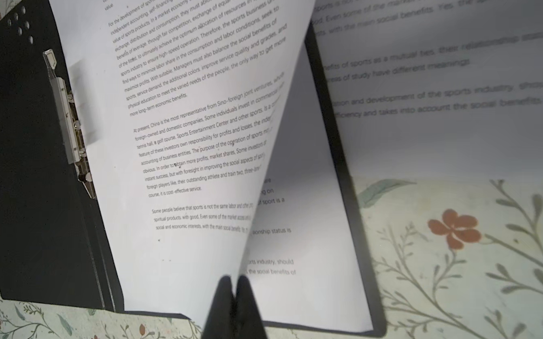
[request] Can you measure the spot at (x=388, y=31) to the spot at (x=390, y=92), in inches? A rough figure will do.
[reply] I get 1in.
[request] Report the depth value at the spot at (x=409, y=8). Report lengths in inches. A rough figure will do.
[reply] The camera is 5in from the spot at (x=409, y=8).
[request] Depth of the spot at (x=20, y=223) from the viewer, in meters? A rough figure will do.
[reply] It's 0.30m away.
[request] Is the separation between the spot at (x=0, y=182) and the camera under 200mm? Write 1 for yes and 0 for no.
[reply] 0
